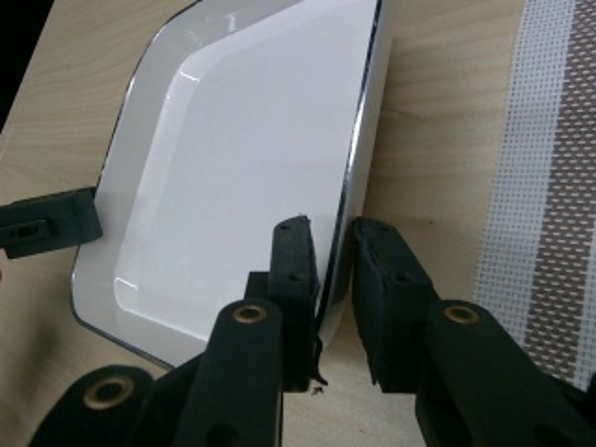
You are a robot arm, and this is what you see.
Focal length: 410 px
In the real scene, the spot at pixel x=356, y=293 and the spot at pixel x=433, y=60 are separated by 10.1 centimetres, point to point.
Along the camera's viewing axis, the spot at pixel x=276, y=105 is 17.5 centimetres out.
A straight line from the spot at pixel x=161, y=51 to the spot at pixel x=278, y=241 would be 16.8 centimetres long.
Looking at the spot at pixel x=177, y=75 and the spot at pixel x=278, y=241, the one further back is the spot at pixel x=177, y=75.
Comparing how far the spot at pixel x=356, y=293 and the spot at pixel x=161, y=51 are from the camera, the nearer is the spot at pixel x=356, y=293.
The camera sees the spot at pixel x=433, y=60 at a depth of 14.6 centimetres.
